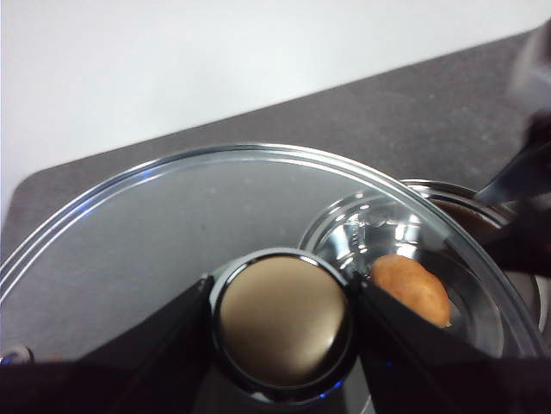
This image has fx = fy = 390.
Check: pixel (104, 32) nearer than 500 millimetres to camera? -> No.
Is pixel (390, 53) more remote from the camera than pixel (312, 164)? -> Yes.
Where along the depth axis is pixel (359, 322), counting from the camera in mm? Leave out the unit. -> 113
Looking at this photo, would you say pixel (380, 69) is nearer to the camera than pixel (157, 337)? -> No.
